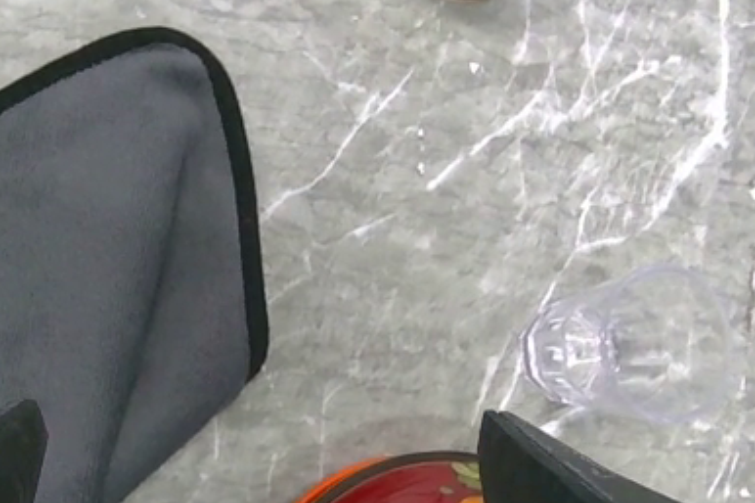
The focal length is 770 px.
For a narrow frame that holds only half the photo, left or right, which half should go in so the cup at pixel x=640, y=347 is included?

Right

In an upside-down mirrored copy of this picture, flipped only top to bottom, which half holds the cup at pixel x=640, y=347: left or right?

Right

